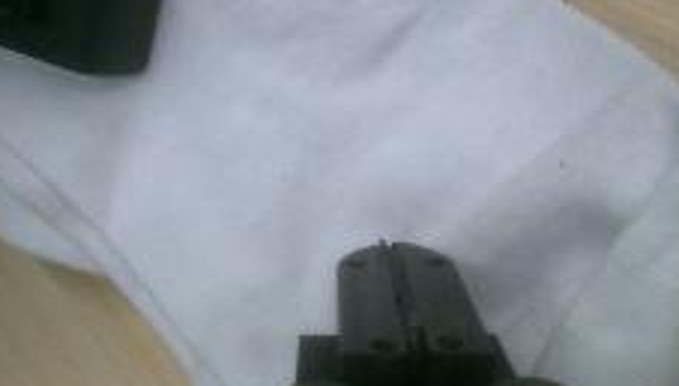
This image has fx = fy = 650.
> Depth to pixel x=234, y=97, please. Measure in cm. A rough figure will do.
12 cm
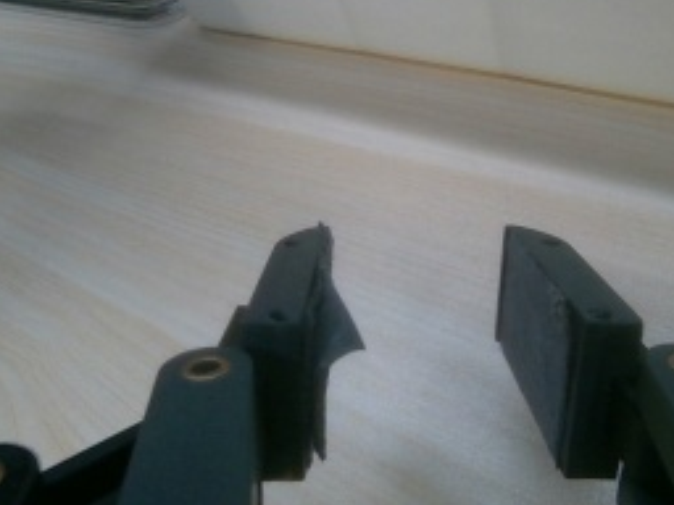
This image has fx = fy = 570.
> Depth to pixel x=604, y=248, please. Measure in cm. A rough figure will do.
14 cm
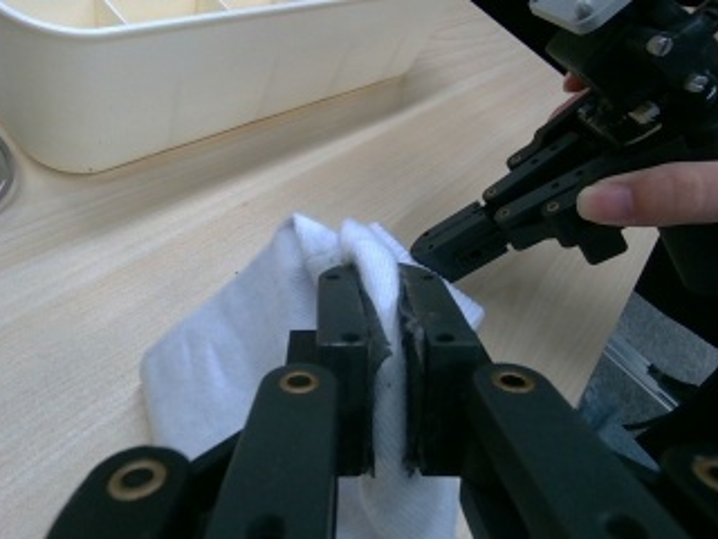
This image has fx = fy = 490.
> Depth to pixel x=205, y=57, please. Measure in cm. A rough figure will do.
20 cm
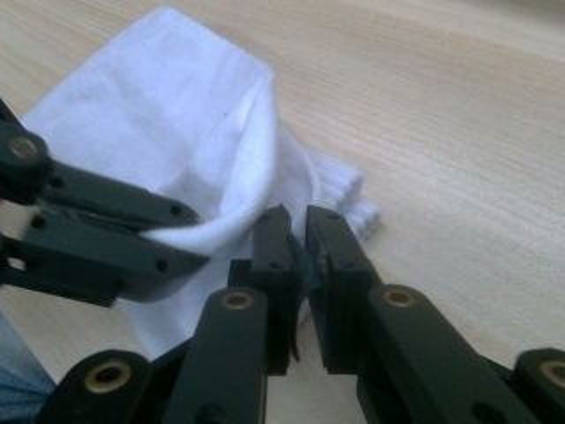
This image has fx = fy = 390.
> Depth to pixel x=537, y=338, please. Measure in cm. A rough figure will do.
11 cm
